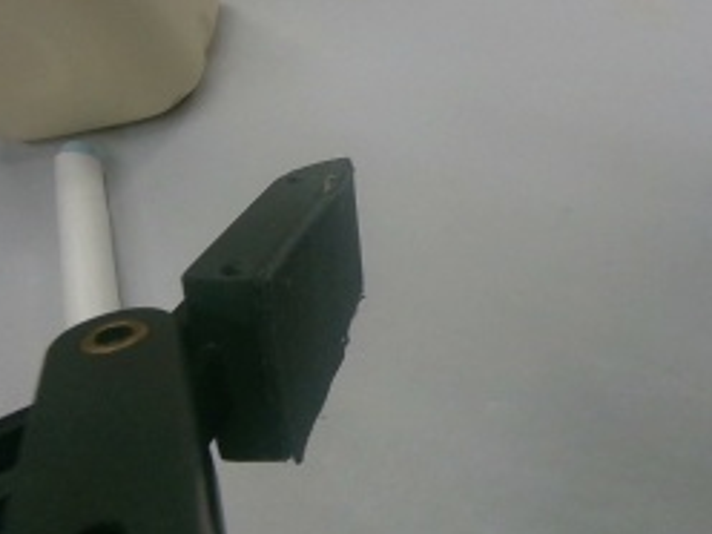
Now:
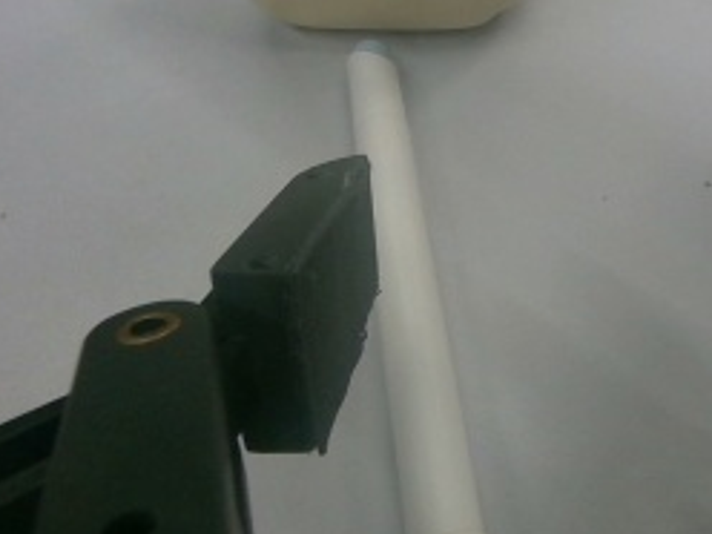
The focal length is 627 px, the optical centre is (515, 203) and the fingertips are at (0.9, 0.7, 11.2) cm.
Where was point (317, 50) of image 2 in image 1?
[37, 157]
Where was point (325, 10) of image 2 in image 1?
[30, 125]
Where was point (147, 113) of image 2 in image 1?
out of view
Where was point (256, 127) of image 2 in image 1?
out of view
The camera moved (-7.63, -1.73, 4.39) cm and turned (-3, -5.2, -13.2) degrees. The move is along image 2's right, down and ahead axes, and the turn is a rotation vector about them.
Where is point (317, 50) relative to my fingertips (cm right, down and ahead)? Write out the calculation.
In image 1: (37, 157)
Lens distortion: small
Without the rotation = (37, 157) rotated by (3, 5.2, 13.2) degrees = (142, 31)
Disparity in x = 142 - 317 = -175 px
Pixels from centre = 142 - 515 = -373 px
Depth = (focal length * move right - pixels from centre * move ahead) / disparity = (627 * (-7.63) - (-373) * 4.39) / (-175) = (-4784.01 - (-1637.47)) / (-175) = -3146.54 / (-175) = 18.0 cm
Right of the camera = (x - centre x) * depth / focal length = (317 - 515) * 18.0 / 627 = -5.7 cm
Down from the camera = (y - centre y) * depth / focal length = (50 - 203) * 18.0 / 627 = -4.4 cm
From the fingertips = (right, down, depth) - fingertips = (-5.7, -4.4, 18.0) - (0.9, 0.7, 11.2) = (-6.6, -5.1, 6.8) cm
Would closing now pinch that exact spot? no
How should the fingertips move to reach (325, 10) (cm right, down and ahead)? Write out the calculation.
In image 1: (30, 125)
Lens distortion: small
Without the rotation = (30, 125) rotated by (3, 5.2, 13.2) degrees = (142, 0)
Disparity in x = 142 - 325 = -183 px
Pixels from centre = 142 - 515 = -373 px
Depth = (focal length * move right - pixels from centre * move ahead) / disparity = (627 * (-7.63) - (-373) * 4.39) / (-183) = (-4784.01 - (-1637.47)) / (-183) = -3146.54 / (-183) = 17.2 cm
Right of the camera = (x - centre x) * depth / focal length = (325 - 515) * 17.2 / 627 = -5.2 cm
Down from the camera = (y - centre y) * depth / focal length = (10 - 203) * 17.2 / 627 = -5.3 cm
From the fingertips = (right, down, depth) - fingertips = (-5.2, -5.3, 17.2) - (0.9, 0.7, 11.2) = (-6.1, -6.0, 6.0) cm
Would closing now pinch that exact spot? no
